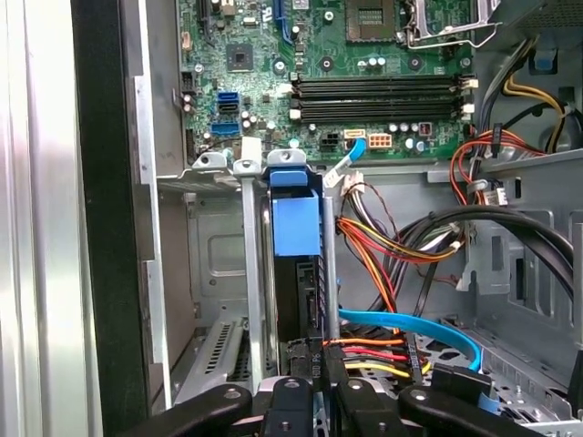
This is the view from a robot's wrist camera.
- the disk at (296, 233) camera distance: 169 millimetres.
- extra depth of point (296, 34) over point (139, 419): 144 millimetres.
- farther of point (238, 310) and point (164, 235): Point (238, 310).
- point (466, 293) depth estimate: 333 millimetres.
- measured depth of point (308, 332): 175 millimetres.
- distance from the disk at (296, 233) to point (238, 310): 181 millimetres.
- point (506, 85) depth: 290 millimetres.
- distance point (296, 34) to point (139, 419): 289 millimetres.
